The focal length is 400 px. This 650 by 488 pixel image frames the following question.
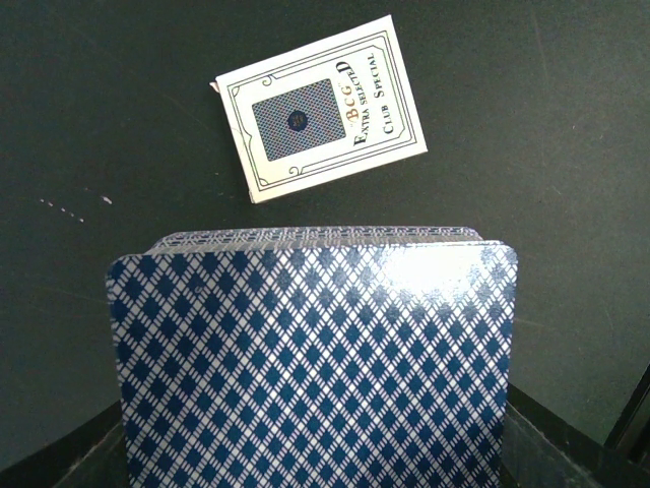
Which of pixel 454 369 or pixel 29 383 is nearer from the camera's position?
pixel 454 369

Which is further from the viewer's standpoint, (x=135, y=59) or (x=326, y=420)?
(x=135, y=59)

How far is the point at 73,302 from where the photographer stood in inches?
9.44

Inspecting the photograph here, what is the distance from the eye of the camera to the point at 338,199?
8.43 inches

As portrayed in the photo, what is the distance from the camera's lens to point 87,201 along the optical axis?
230 millimetres

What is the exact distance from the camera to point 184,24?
0.691 ft

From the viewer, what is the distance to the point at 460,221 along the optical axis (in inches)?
8.21

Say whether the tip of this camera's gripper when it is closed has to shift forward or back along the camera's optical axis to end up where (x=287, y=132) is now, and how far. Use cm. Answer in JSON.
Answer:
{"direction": "forward", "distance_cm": 9.8}

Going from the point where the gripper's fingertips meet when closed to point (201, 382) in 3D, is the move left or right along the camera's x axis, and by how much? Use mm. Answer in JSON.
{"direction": "left", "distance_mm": 23}

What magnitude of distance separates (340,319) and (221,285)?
2.2 cm

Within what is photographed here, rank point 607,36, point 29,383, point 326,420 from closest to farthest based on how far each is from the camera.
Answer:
point 326,420 → point 607,36 → point 29,383

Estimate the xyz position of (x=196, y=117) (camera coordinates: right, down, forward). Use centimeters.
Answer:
(-7.1, -7.1, 21.7)

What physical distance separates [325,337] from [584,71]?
7.96 inches

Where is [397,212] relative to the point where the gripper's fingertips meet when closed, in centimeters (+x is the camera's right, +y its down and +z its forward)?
(3.7, -5.1, 11.6)

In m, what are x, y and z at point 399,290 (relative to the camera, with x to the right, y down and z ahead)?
(0.013, 0.008, 0.071)

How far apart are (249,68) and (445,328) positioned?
167 millimetres

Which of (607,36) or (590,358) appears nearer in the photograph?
(607,36)

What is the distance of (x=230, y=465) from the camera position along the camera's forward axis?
0.248 ft

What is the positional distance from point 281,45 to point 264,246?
171mm

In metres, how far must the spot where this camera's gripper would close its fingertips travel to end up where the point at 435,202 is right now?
0.138

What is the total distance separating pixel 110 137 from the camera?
22.4 centimetres

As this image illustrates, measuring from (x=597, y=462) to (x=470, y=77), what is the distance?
18.4cm

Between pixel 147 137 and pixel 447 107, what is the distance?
163 millimetres

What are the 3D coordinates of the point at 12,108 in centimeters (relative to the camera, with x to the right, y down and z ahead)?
(-18.1, -8.0, 22.8)

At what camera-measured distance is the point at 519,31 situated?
0.633 ft

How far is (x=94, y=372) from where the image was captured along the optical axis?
0.245 metres

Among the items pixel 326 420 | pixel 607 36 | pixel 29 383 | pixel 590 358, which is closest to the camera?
pixel 326 420
